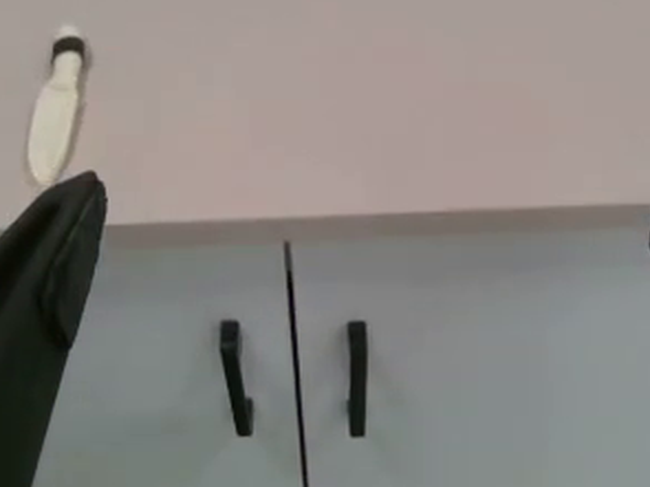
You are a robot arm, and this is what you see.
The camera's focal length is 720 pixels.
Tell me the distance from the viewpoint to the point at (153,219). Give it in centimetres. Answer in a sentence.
That's 38.0 cm.
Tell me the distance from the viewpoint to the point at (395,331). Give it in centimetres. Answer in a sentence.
That's 46.3 cm.
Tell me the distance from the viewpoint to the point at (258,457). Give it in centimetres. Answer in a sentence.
That's 56.3 cm.
